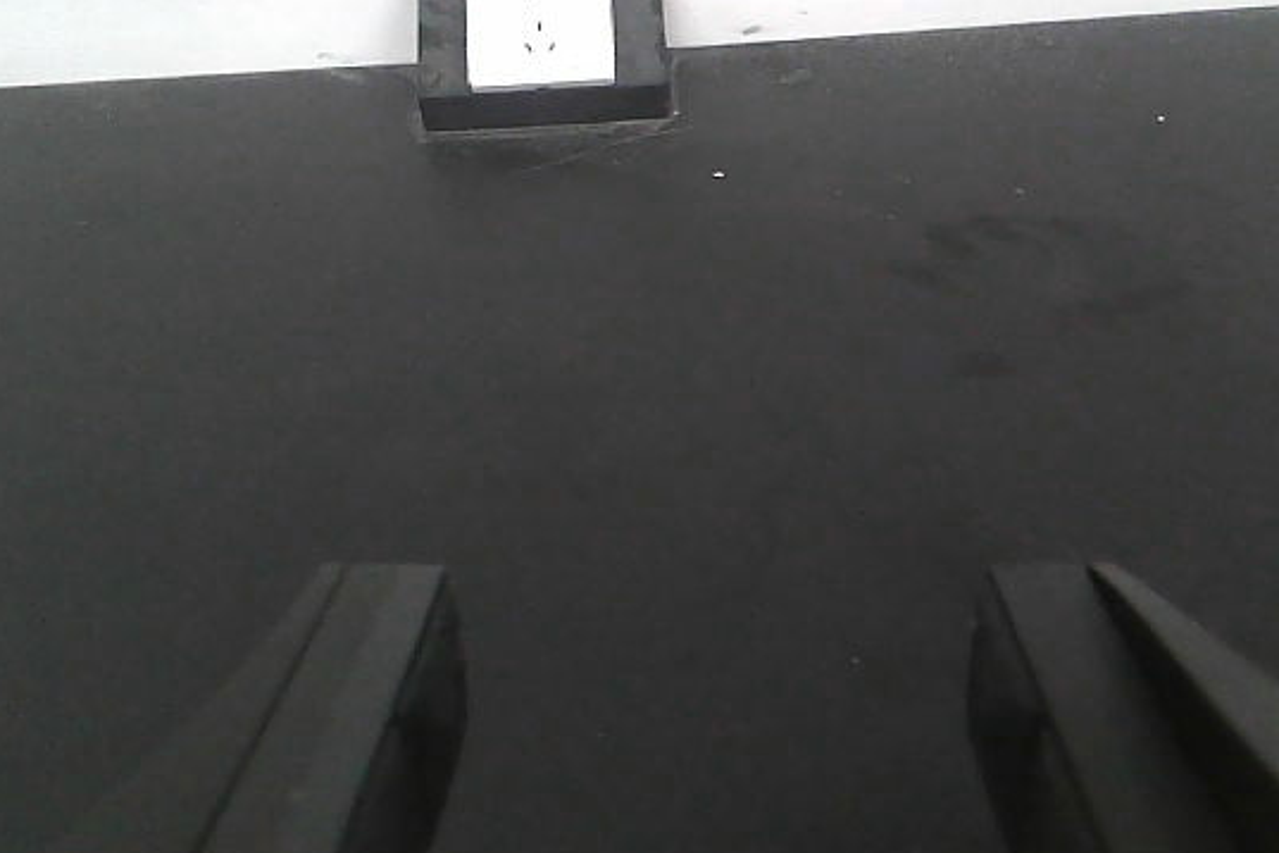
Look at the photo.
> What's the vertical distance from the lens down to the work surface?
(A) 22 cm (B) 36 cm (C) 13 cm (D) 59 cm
B
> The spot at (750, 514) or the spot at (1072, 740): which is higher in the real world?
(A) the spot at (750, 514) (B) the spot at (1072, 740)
B
